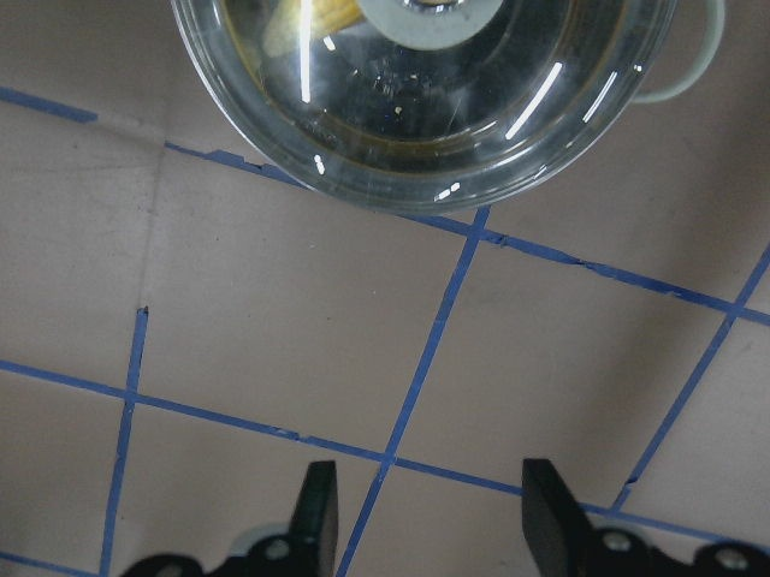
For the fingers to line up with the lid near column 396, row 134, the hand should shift 0.7cm to the left.
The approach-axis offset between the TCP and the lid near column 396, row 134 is 23.3cm.
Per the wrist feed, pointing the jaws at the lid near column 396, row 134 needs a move up.
